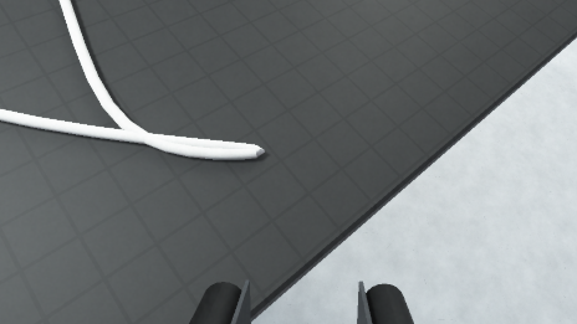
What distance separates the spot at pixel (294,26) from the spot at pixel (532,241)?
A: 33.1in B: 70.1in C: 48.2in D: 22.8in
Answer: C
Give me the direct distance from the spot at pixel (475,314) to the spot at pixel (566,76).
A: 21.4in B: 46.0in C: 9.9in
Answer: B
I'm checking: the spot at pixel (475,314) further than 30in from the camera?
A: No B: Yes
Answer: B
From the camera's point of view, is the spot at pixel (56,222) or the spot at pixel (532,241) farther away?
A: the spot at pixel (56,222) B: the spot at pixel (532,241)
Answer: B
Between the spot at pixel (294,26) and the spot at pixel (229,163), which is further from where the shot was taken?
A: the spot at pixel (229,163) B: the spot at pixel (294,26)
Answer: B
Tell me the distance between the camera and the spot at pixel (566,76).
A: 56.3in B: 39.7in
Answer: A
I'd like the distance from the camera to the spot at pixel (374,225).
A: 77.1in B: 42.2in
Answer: B
